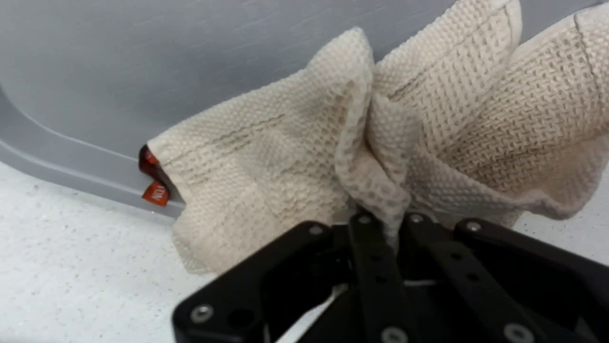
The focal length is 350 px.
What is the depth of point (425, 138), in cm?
15.8
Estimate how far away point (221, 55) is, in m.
0.169
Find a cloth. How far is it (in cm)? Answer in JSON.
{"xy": [455, 131], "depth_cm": 15.7}
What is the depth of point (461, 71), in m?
0.154
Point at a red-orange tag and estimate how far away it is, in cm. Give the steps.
Position in the image: (157, 193)
Endpoints: (147, 188), (168, 198)
Size in the image = sqrt((168 - 147)**2 + (198 - 188)**2) = 23 px
Real size ~ 1.3 cm
Distance from the camera = focal length * real size / size in the image = 350 * 1.3 / 23 = 19.8 cm
